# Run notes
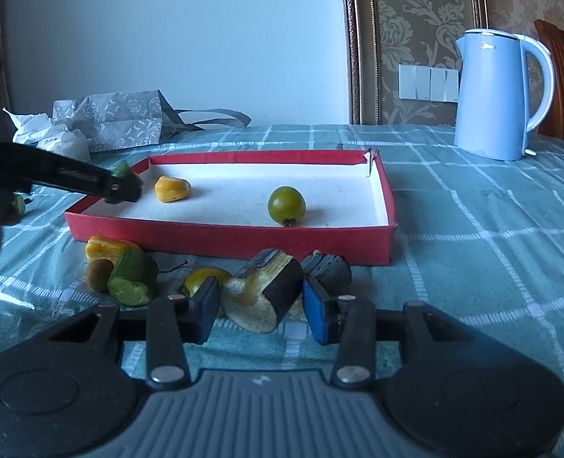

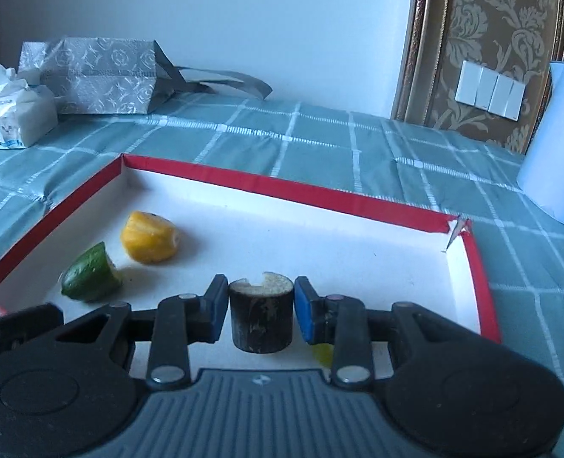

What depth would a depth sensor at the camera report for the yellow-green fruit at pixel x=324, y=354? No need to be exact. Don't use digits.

sixteen centimetres

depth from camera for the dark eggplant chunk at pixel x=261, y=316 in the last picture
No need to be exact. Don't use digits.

twelve centimetres

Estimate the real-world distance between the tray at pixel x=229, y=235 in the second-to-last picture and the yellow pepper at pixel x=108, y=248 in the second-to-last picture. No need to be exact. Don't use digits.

ten centimetres

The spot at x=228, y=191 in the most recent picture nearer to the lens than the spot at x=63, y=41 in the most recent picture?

yes

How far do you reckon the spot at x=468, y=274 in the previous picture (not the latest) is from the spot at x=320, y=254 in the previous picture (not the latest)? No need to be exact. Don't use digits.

thirteen centimetres

